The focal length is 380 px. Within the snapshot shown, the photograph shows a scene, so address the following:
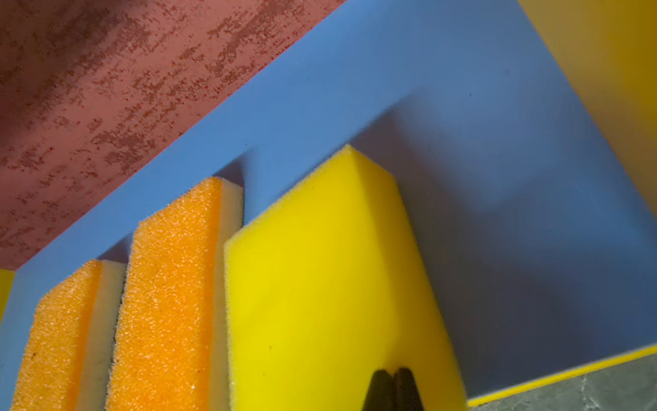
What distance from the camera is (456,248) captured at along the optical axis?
0.421ft

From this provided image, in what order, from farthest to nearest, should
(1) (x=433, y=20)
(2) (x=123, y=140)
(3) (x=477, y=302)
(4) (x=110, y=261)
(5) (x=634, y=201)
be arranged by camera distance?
1. (2) (x=123, y=140)
2. (4) (x=110, y=261)
3. (1) (x=433, y=20)
4. (3) (x=477, y=302)
5. (5) (x=634, y=201)

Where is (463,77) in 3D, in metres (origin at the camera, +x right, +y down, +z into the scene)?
(0.056, -0.049, 0.146)

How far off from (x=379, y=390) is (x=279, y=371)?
49mm

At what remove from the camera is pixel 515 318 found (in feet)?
0.36

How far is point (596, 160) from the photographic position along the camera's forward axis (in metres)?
0.10

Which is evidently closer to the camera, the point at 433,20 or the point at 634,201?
the point at 634,201

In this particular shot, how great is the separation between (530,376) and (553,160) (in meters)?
0.06

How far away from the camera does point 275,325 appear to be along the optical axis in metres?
0.13

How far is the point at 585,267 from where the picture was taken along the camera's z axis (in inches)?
3.96

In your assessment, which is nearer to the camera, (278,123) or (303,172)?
(303,172)

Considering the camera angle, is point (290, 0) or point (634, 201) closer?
point (634, 201)

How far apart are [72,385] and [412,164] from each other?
0.22m

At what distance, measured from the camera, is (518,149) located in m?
0.12

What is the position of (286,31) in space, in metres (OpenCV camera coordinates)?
(-0.035, -0.148, 0.342)

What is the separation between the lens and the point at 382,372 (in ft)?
0.30

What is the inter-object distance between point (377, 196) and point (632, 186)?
0.08 m

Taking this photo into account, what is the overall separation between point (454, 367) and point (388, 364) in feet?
0.09

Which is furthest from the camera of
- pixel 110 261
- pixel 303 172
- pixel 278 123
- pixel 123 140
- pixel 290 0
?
pixel 123 140

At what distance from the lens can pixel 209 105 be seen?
41.1cm

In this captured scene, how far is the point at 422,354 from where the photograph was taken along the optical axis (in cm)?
10.3

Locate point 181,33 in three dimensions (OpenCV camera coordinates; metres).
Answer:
(-0.122, -0.138, 0.337)

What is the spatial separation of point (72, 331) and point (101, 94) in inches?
8.90
